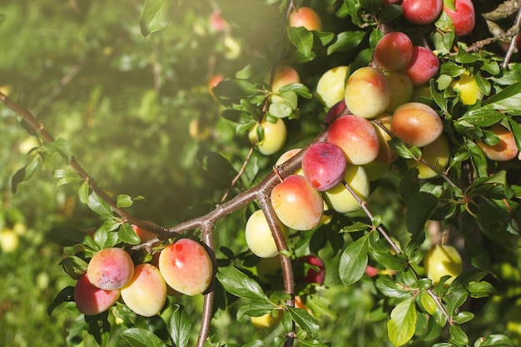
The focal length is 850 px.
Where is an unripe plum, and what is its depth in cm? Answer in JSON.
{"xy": [297, 203], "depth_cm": 61.5}
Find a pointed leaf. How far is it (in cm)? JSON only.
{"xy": [240, 284], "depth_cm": 62.6}
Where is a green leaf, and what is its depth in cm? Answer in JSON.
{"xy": [354, 260], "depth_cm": 61.7}
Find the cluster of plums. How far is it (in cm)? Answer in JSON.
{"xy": [142, 278], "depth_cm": 62.3}
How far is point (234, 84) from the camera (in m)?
0.744
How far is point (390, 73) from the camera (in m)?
0.666
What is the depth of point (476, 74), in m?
0.655
